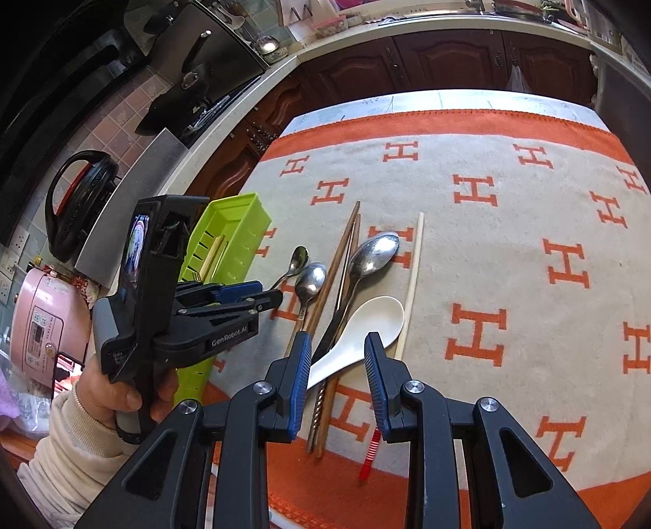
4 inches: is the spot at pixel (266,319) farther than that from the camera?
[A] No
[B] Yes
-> B
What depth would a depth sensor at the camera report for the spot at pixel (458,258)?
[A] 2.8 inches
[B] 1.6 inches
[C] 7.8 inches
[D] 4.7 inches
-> C
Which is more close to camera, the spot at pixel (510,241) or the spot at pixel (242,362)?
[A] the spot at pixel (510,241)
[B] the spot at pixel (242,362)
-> A
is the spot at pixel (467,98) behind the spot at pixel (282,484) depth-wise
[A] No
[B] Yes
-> B
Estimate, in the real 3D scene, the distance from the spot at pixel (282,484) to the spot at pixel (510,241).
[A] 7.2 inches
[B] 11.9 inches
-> B
